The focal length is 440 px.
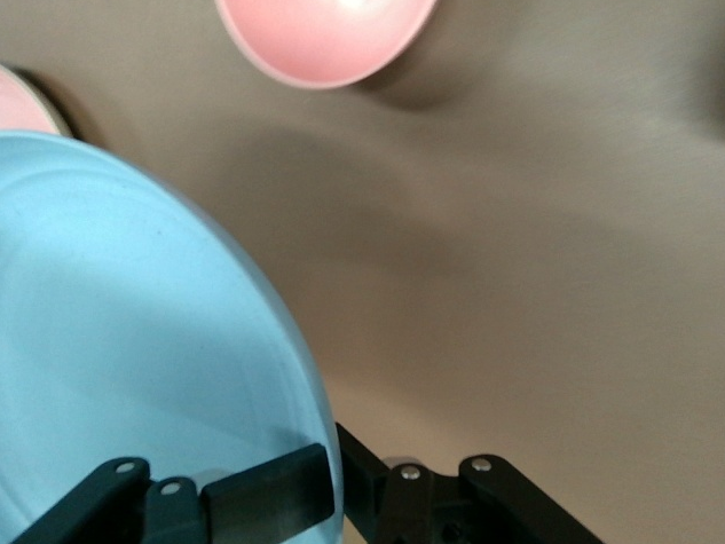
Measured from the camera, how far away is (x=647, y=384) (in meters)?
0.288

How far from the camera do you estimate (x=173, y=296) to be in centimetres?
14.5

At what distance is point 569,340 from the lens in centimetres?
29.8

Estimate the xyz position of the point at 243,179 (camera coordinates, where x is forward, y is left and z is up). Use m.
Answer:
(0.356, 0.096, 0.074)

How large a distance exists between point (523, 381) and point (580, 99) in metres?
0.192

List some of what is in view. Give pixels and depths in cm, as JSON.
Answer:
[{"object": "blue plate", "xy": [133, 341], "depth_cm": 15.8}]

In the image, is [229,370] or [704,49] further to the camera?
[704,49]

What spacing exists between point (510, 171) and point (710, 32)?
116mm

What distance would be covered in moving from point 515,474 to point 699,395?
0.250 meters

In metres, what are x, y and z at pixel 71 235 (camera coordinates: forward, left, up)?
(0.149, 0.098, 0.012)

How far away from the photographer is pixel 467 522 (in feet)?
0.314

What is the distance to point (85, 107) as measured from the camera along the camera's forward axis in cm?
39.3

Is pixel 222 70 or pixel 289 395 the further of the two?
pixel 222 70

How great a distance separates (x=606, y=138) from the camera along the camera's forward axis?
9.99 inches

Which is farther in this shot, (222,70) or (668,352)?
(222,70)

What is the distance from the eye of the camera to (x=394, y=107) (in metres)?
0.294

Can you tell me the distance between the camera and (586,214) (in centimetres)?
27.0

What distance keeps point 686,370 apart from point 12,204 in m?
0.357
